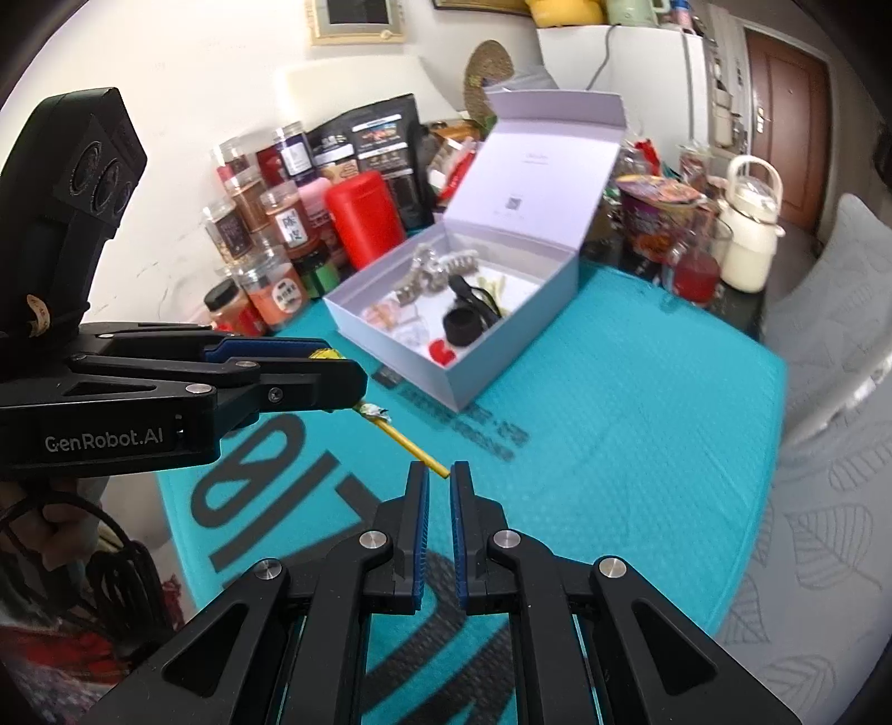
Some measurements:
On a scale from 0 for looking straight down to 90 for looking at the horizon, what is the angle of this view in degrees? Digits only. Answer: 45
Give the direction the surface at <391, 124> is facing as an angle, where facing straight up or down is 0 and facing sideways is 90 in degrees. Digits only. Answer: 74
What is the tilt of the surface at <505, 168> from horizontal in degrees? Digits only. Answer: 35
